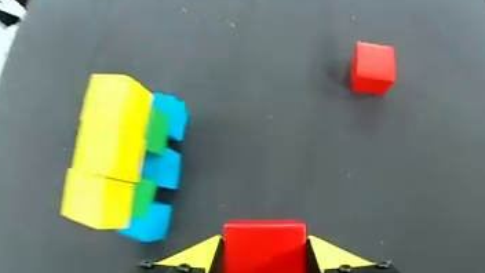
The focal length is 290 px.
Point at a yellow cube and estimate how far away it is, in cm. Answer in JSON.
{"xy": [95, 200], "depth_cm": 14.1}
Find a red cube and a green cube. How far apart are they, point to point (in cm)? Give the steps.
Red cube: at (375, 65), depth ≈ 20.4 cm
Green cube: at (157, 130), depth ≈ 19.5 cm
Gap across the image ≈ 16.6 cm
Depth gap = 20.4 - 19.5 = 0.9 cm
Straight-line distance = sqrt(gap across the image^2 + depth gap^2) = sqrt(16.6^2 + 0.9^2) = 16.6 cm
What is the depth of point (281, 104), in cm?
23.7
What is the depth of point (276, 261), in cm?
10.4
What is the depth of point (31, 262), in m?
0.225
